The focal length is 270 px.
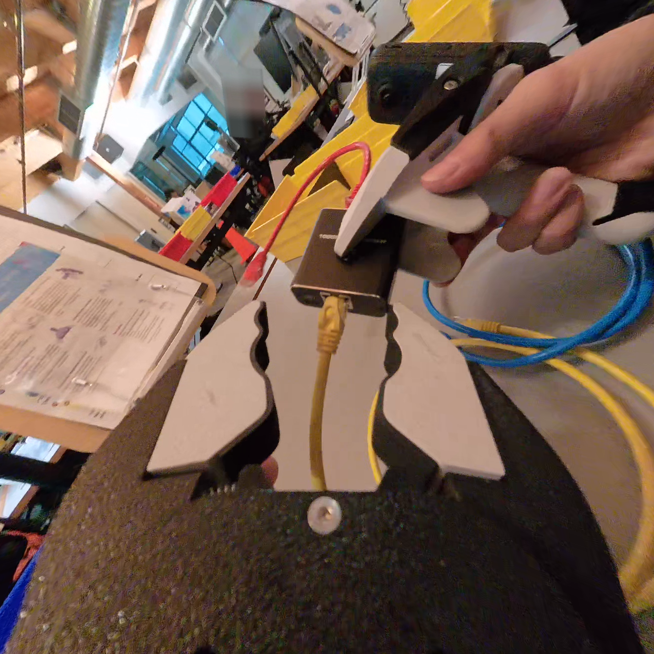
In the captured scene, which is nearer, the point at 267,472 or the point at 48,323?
the point at 267,472

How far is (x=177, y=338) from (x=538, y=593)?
501 mm

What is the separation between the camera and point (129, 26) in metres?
4.036

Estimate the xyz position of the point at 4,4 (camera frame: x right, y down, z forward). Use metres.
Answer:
(-3.491, -3.488, 2.968)

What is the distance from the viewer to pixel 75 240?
487mm

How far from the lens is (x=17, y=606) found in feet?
1.005

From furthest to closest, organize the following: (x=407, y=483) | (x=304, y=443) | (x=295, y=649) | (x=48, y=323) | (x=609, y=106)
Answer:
(x=48, y=323) > (x=304, y=443) > (x=609, y=106) > (x=407, y=483) > (x=295, y=649)

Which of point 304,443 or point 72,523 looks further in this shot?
point 304,443

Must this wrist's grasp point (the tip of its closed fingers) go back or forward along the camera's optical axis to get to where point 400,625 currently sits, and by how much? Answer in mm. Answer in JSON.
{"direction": "back", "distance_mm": 105}

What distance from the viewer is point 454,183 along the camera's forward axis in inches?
5.05

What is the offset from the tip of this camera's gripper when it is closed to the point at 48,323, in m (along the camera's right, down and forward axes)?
(-0.419, 0.006, 0.270)

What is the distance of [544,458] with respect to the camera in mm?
62

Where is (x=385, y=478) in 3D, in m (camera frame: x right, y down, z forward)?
(0.012, 0.032, 0.058)

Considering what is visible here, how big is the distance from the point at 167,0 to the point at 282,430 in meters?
7.208

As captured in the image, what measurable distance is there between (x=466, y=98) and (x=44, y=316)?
1.899 feet

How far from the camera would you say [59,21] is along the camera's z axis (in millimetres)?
3573

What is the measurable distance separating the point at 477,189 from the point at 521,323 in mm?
120

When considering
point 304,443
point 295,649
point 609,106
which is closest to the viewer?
point 295,649

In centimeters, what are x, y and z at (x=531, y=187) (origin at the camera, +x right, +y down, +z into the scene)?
(10.3, -7.0, 13.9)

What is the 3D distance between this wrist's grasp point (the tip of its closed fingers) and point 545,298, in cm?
18.5

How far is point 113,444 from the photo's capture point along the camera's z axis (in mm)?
64

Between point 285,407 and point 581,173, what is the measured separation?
0.330 m

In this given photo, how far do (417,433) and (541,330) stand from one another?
0.193m

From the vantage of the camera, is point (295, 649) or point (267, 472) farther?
point (267, 472)

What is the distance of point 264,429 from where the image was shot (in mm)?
70

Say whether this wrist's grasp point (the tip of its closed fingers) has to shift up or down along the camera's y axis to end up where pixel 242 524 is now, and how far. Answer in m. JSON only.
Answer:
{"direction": "down", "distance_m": 0.045}

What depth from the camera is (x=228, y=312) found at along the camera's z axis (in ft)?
2.323
